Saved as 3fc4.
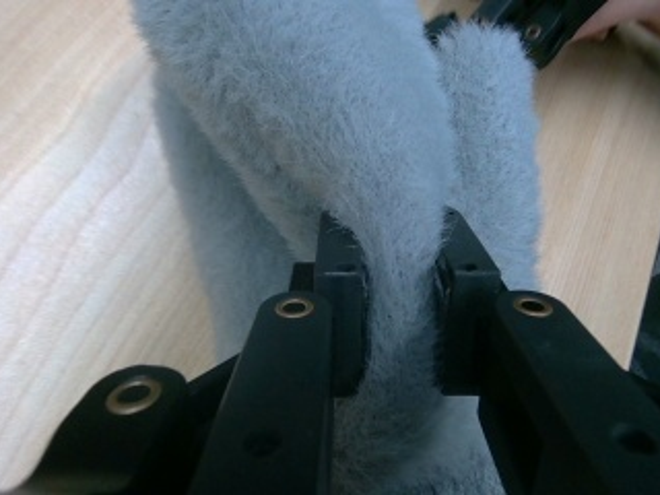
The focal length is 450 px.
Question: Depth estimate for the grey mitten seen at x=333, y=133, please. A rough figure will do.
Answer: 102 mm.

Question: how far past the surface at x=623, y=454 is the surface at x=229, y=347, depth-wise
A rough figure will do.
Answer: 120 mm.

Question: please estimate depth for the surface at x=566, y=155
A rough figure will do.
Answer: 227 mm.

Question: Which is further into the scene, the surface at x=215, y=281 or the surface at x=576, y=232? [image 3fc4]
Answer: The surface at x=576, y=232.

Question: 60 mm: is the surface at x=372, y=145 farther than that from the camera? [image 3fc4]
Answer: Yep.

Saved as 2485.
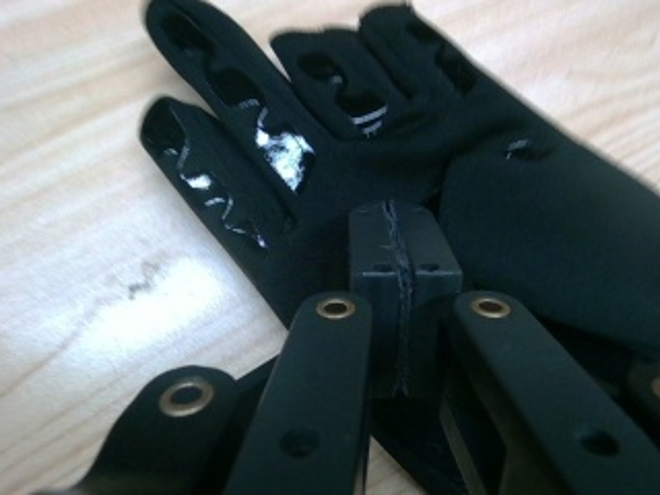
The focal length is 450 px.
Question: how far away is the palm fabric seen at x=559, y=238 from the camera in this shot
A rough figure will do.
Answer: 115 mm.

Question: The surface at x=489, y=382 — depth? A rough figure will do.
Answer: 61 mm.

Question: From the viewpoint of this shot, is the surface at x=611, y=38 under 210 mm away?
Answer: Yep.

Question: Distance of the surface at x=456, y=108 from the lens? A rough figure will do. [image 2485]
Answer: 131 mm.

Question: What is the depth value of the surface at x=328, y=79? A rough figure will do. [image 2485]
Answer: 133 mm.

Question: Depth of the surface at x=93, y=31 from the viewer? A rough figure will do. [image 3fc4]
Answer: 191 mm.

